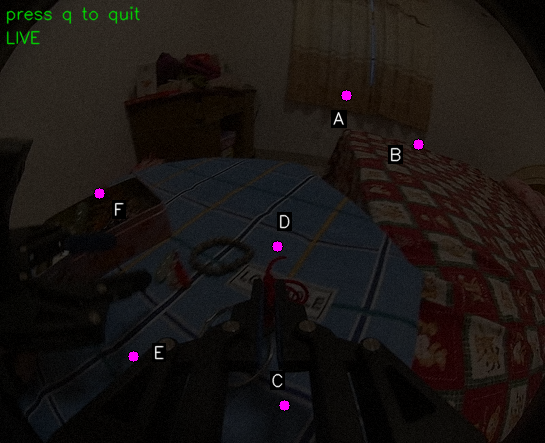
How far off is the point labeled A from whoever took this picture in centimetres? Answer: 156.2 centimetres.
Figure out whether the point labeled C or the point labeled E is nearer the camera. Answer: The point labeled C.
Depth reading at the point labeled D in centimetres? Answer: 23.1 centimetres.
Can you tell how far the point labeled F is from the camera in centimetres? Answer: 26.0 centimetres.
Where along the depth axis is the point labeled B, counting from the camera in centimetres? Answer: 164.4 centimetres.
